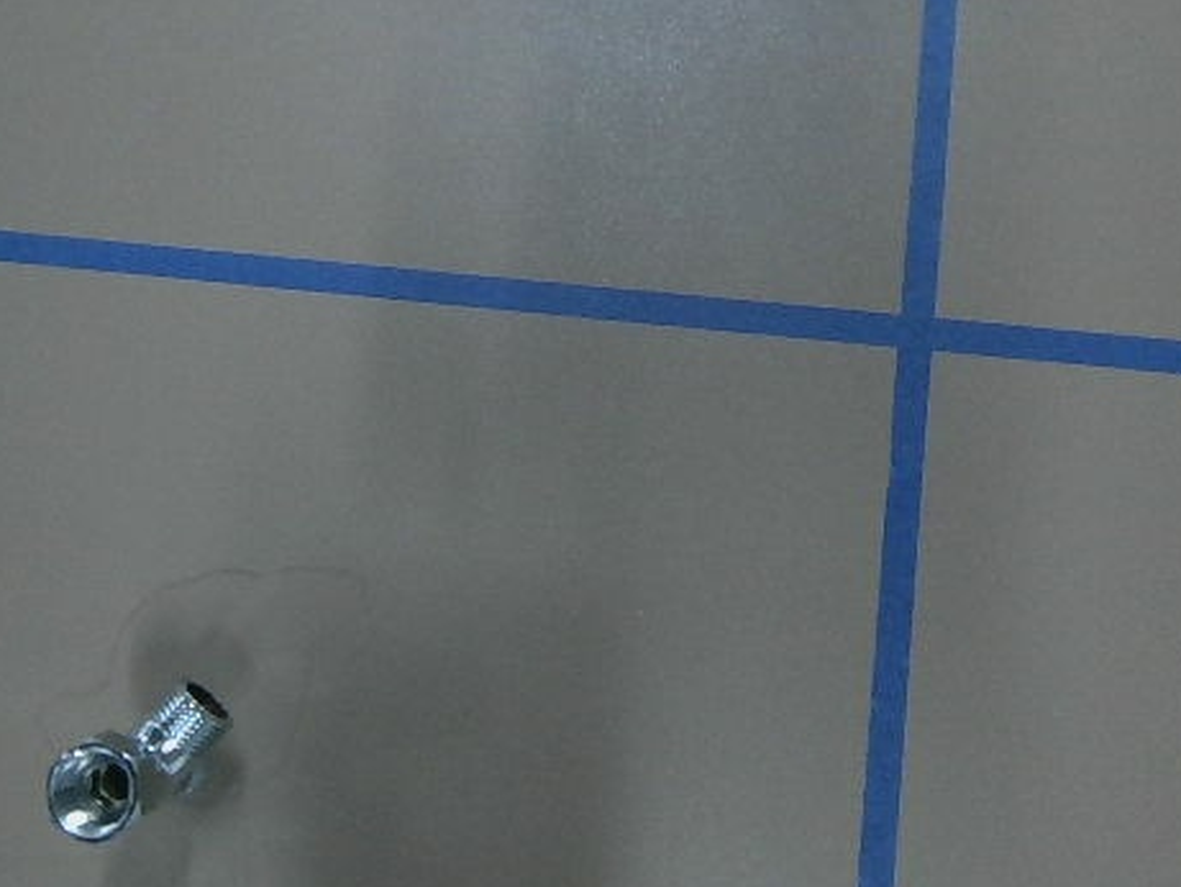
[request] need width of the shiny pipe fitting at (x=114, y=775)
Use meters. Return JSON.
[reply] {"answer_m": 0.021}
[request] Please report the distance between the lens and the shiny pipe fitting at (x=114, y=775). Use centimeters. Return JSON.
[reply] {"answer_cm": 31.7}
